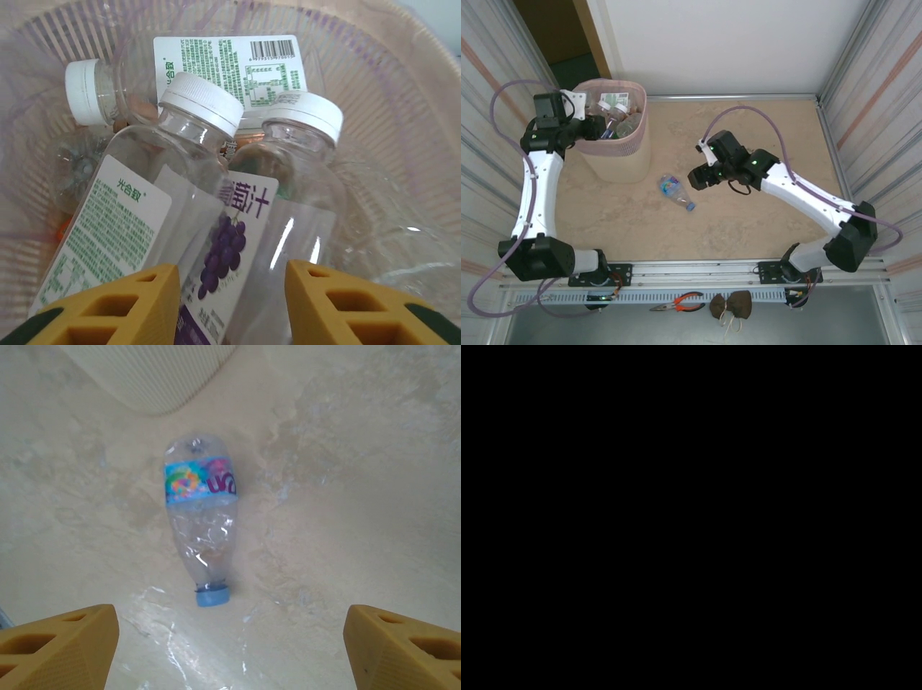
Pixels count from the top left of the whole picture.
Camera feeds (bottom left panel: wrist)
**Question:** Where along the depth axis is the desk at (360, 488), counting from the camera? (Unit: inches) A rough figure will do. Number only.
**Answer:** 11

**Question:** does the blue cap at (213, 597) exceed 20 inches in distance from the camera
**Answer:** nope

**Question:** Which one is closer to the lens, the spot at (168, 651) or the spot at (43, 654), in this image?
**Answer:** spot at (43, 654)

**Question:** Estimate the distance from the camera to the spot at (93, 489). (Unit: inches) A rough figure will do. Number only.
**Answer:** 14

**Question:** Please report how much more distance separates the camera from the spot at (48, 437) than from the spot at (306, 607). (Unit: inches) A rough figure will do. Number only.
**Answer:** 4

